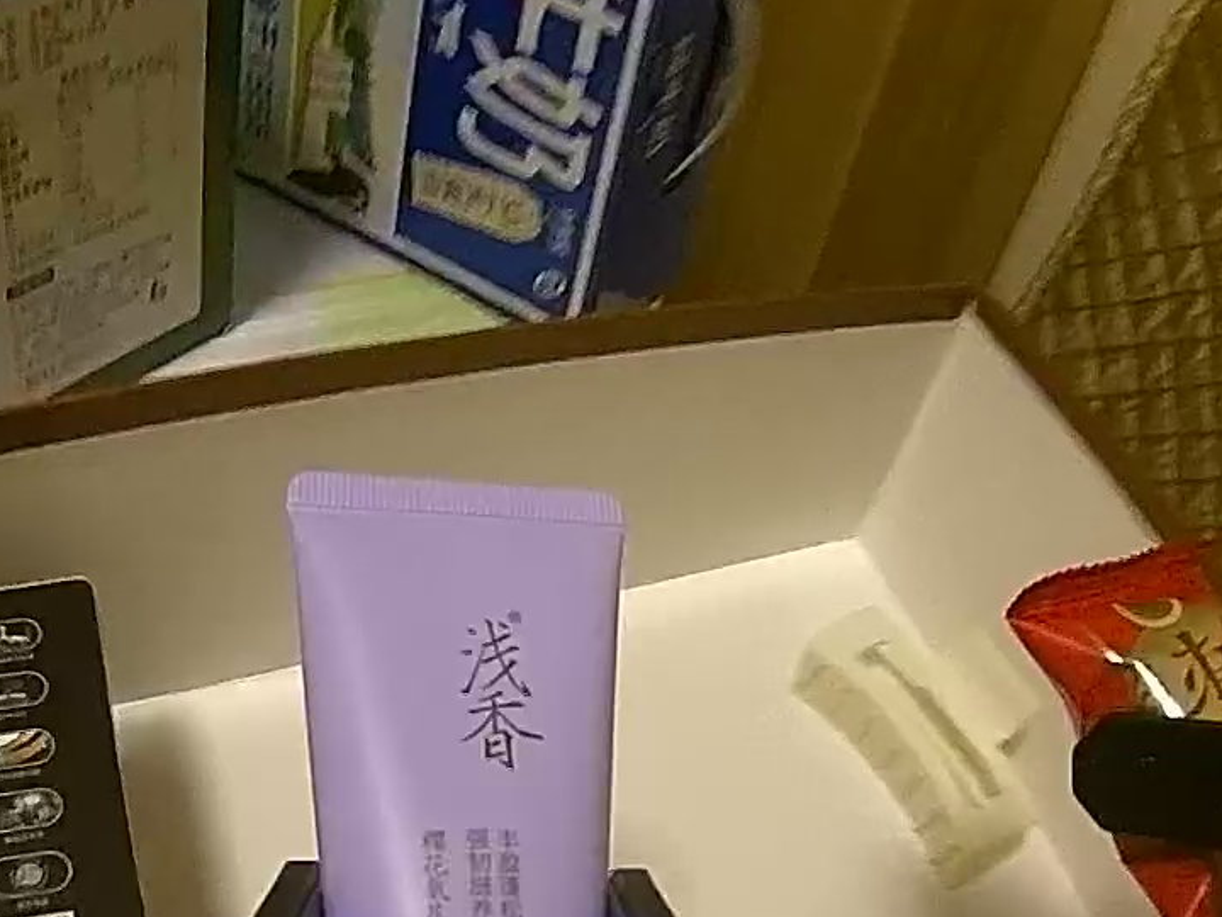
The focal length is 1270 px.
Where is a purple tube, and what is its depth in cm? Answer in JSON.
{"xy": [454, 608], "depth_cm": 15.0}
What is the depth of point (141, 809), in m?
0.334
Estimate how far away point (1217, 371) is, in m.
0.668
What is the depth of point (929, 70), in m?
0.704
